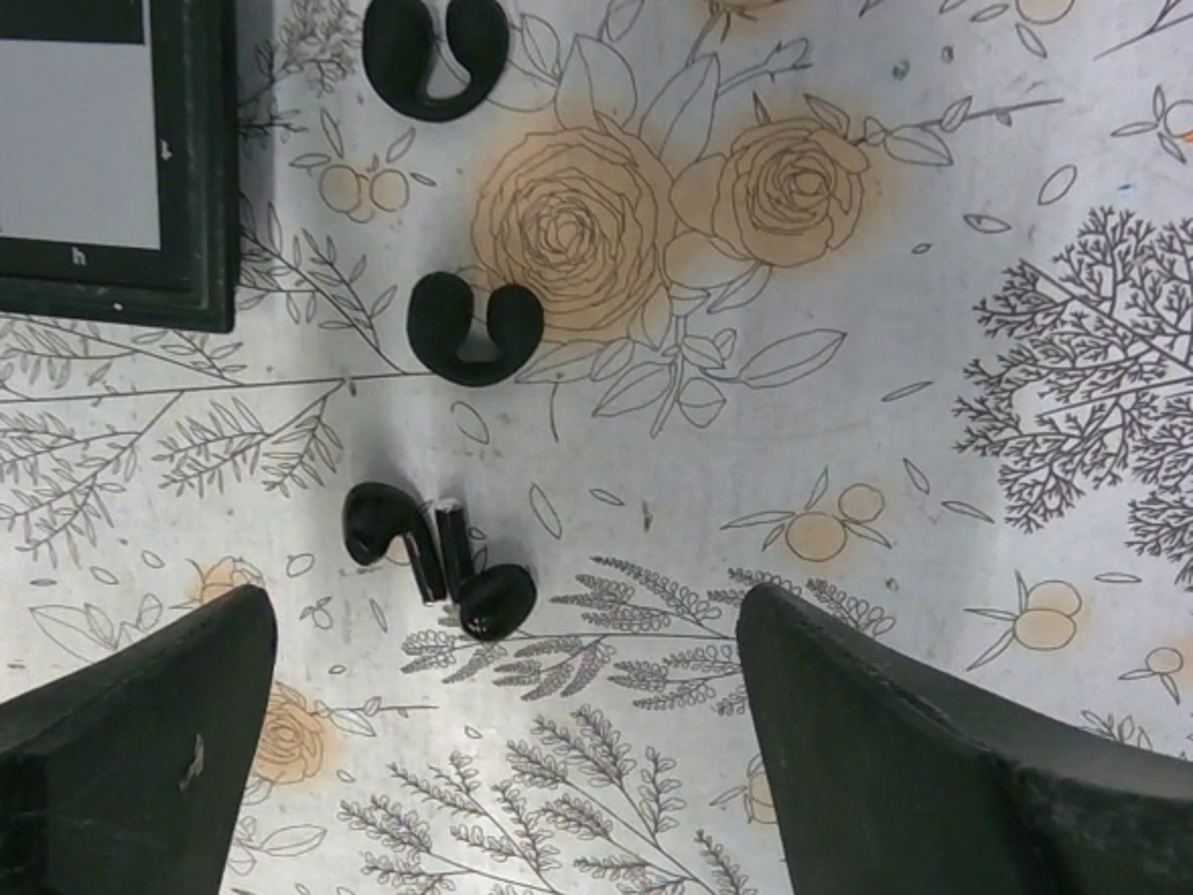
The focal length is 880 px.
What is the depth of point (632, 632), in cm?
19.2
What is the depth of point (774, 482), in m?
0.18
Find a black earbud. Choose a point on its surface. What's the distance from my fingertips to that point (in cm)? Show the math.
Where the fingertips would meet: at (504, 605), depth ≈ 14.9 cm
Black earbud: at (414, 41), depth ≈ 15.9 cm
Ahead = object depth - fingertip depth = 15.9 - 14.9 = 1.0 cm
Right of the fingertips ≈ -1.6 cm
Down from the fingertips ≈ -10.1 cm
Straight-line distance = sqrt(ahead^2 + right^2 + down^2) = sqrt(1.0^2 + (-1.6)^2 + (-10.1)^2) = 10.3 cm
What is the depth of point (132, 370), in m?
0.20
